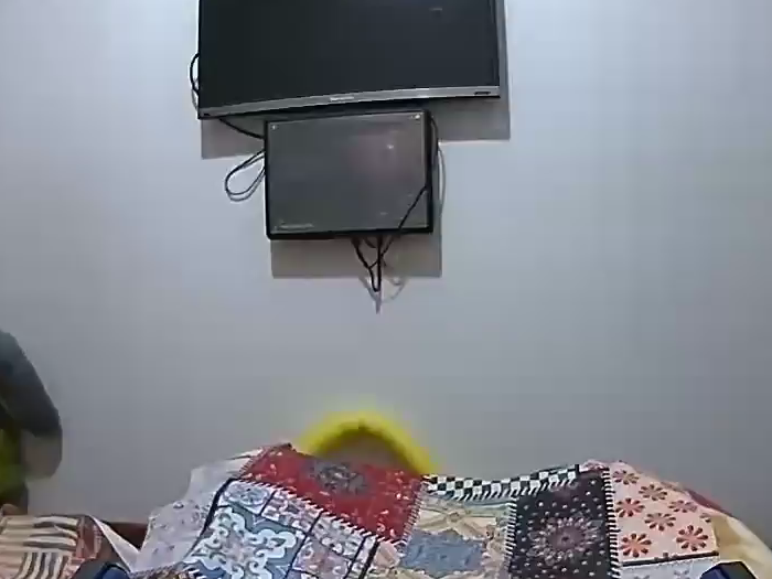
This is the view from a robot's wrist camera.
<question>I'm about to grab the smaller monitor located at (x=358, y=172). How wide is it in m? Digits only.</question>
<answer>0.39</answer>
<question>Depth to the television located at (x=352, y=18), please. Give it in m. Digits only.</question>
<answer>1.44</answer>
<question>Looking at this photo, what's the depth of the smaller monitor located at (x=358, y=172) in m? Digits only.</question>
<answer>1.51</answer>
